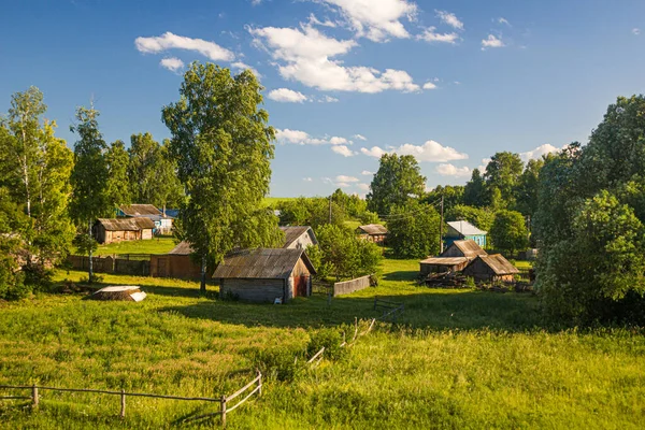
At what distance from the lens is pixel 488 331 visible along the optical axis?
838 inches

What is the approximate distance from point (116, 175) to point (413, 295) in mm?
27014

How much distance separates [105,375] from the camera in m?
14.9

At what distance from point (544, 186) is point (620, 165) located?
4.17 metres

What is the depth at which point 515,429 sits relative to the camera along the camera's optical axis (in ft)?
35.8

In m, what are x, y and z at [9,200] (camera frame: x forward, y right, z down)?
(29.19, -20.55, -0.95)

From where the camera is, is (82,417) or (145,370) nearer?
(82,417)

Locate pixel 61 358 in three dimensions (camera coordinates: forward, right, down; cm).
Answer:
(1694, -992, 546)

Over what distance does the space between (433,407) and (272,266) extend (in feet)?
74.0

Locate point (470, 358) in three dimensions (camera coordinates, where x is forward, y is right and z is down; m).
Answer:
(16.52, 5.49, 5.33)

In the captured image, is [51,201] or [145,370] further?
[51,201]

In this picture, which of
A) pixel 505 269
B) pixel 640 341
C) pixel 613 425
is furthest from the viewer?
pixel 505 269

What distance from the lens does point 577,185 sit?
25578mm

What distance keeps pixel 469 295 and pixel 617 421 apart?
25451mm

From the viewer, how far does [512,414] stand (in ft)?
38.2

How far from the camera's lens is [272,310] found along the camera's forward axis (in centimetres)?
2897

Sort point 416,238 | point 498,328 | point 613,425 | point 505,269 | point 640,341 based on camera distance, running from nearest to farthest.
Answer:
point 613,425, point 640,341, point 498,328, point 505,269, point 416,238

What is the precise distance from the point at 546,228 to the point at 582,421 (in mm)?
17217

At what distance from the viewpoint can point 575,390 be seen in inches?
521

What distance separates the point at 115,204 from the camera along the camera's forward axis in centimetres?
3831

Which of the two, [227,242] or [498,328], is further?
[227,242]

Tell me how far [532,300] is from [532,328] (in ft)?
41.5

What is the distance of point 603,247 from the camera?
66.2 ft
